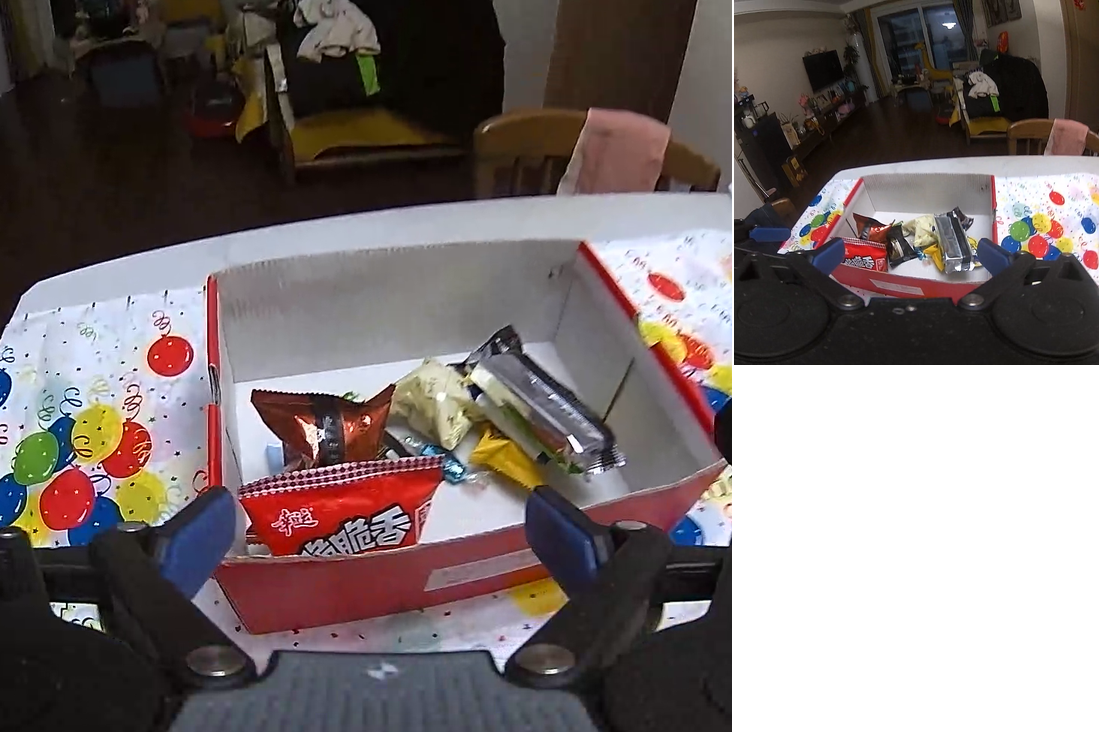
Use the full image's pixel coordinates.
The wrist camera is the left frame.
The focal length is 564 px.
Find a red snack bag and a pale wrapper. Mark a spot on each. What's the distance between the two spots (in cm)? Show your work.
Red snack bag: at (343, 518), depth: about 27.2 cm
Pale wrapper: at (437, 398), depth: about 36.9 cm
Offset across the image: about 7.7 cm
Depth offset = 36.9 - 27.2 = 9.7 cm
Distance = sqrt(offset across the image^2 + depth offset^2) = sqrt(7.7^2 + 9.7^2) = 12.4 cm
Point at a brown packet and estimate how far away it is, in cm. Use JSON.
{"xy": [324, 428], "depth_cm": 30.5}
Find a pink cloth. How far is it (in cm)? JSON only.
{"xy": [591, 153], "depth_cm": 85.4}
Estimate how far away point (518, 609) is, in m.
0.315
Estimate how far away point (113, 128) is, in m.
2.605
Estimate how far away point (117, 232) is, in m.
1.880
